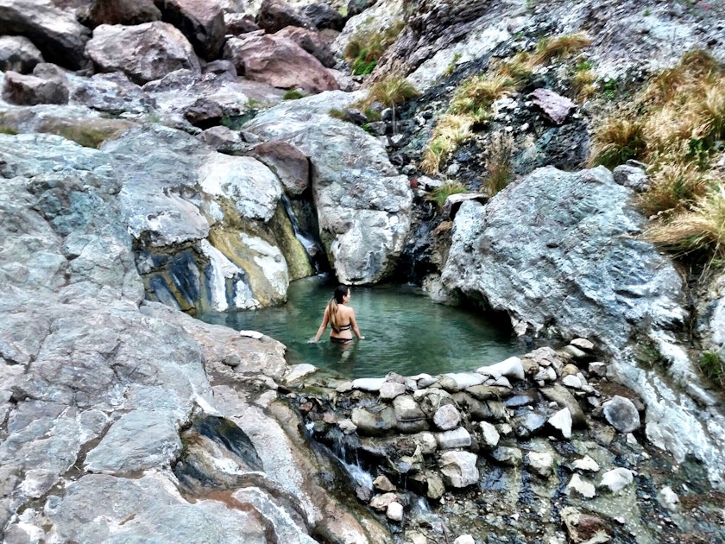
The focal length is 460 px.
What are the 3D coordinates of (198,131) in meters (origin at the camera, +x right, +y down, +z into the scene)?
(-3.67, -3.15, 10.41)

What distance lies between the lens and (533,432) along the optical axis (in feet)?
12.4

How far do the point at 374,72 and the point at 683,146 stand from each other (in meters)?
11.1

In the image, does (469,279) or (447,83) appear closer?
(469,279)

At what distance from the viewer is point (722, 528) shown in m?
2.97

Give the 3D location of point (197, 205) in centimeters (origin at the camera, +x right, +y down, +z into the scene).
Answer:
(-266, -108, 746)

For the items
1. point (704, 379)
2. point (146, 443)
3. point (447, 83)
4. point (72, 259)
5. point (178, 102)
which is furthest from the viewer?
point (178, 102)

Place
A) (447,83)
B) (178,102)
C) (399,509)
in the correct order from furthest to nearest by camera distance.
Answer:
(178,102), (447,83), (399,509)

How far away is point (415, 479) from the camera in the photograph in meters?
3.27

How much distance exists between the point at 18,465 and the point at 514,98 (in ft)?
31.3

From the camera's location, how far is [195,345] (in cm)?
357

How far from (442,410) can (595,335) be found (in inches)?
83.4

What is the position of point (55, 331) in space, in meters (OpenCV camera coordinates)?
(-1.93, 0.37, 2.91)

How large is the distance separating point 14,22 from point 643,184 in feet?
56.0

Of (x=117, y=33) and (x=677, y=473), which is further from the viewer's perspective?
(x=117, y=33)

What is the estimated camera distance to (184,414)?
2.60 metres

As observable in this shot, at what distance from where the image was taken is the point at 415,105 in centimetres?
1084

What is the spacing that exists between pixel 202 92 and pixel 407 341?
460 inches

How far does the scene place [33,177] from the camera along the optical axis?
4.88 m

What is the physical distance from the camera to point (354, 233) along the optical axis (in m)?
8.37

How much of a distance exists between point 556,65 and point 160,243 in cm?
821

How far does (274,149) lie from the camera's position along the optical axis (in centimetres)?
873

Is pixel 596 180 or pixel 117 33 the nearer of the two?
pixel 596 180
